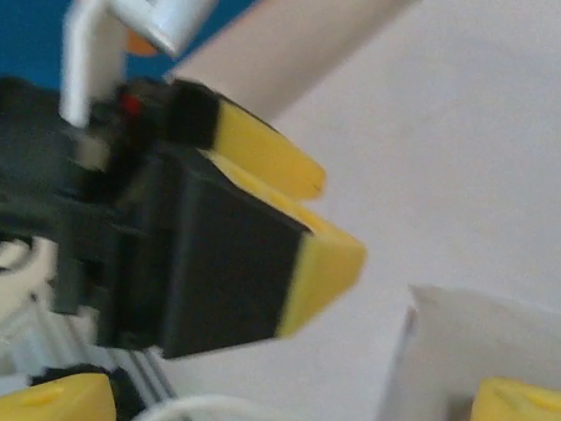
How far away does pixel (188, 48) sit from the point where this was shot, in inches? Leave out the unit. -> 25.4
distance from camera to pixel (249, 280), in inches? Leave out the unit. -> 5.4
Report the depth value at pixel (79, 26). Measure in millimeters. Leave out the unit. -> 146
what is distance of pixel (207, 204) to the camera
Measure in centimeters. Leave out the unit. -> 12.7
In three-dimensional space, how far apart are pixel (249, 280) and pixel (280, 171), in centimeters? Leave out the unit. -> 10.7
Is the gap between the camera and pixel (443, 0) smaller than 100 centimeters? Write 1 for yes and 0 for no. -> 1
